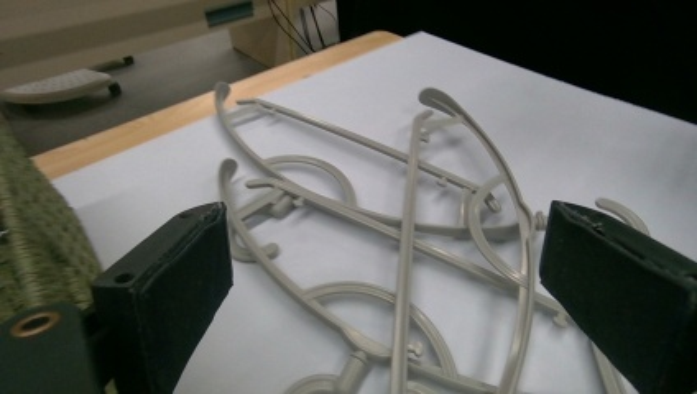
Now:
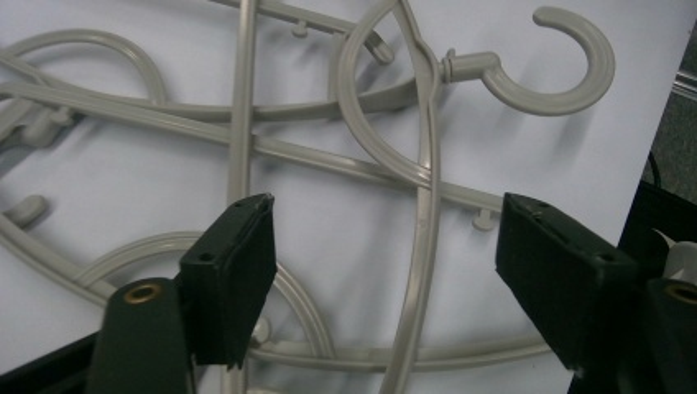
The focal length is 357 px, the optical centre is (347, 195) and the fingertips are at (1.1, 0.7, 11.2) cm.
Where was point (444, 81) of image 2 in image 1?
[537, 228]
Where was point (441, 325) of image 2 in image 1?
[531, 384]
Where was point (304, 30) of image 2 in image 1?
[445, 183]
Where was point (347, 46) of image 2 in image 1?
[475, 197]
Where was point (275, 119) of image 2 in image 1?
[422, 230]
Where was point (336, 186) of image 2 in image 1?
[459, 279]
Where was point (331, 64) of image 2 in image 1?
[461, 205]
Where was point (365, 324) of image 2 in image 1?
[477, 367]
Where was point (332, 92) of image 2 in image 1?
[462, 222]
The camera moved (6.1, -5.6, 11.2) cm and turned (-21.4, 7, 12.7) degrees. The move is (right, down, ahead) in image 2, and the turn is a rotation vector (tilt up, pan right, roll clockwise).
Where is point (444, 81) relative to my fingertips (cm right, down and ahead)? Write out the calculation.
In image 1: (537, 228)
Lens distortion: small
With the camera's turn undone = (537, 228) rotated by (21.4, -7, -12.7) degrees = (481, 56)
Parallax in x = 481 − 444 = 37 px
Pixels from centre = 481 − 347 = 134 px
Depth = (focal length × move right − pixels from centre × move ahead) ÷ parallax = (357 × 6.1 − 134 × 11.2) ÷ 37 = (2177.7 − 1500.8) ÷ 37 = 676.9 ÷ 37 = 18.3 cm
Right of the camera = (x − centre x) × depth ÷ focal length = (444 − 347) × 18.3 ÷ 357 = 5.0 cm
Down from the camera = (y − centre y) × depth ÷ focal length = (81 − 195) × 18.3 ÷ 357 = -5.8 cm
From the fingertips = (right, down, depth) − fingertips = (5.0, -5.8, 18.3) − (1.1, 0.7, 11.2) = (3.9, -6.5, 7.1) cm
Between the fingers? no
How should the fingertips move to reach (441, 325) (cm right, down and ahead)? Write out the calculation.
In image 1: (531, 384)
Lens distortion: small
With the camera's turn undone = (531, 384) rotated by (21.4, -7, -12.7) degrees = (483, 198)
Parallax in y = 198 − 325 = -127 px
Pixels from centre = 198 − 195 = 3 px
Depth = (focal length × move down − pixels from centre × move ahead) ÷ parallax = (357 × (-5.6) − 3 × 11.2) ÷ (-127) = (-1999.2 − 33.6) ÷ (-127) = -2032.8 ÷ (-127) = 16.0 cm
Right of the camera = (x − centre x) × depth ÷ focal length = (441 − 347) × 16.0 ÷ 357 = 4.2 cm
Down from the camera = (y − centre y) × depth ÷ focal length = (325 − 195) × 16.0 ÷ 357 = 5.8 cm
From the fingertips = (right, down, depth) − fingertips = (4.2, 5.8, 16.0) − (1.1, 0.7, 11.2) = (3.1, 5.1, 4.8) cm
Between the fingers? no
